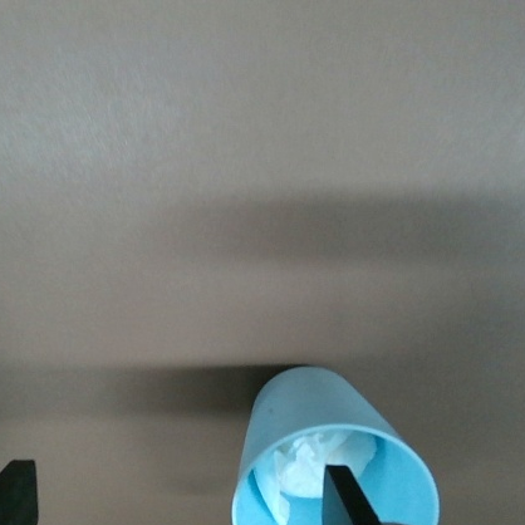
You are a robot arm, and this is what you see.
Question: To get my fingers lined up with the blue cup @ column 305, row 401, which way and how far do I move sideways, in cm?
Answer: 4.9 to the right

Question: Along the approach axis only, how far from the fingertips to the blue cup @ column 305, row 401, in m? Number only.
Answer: 0.039

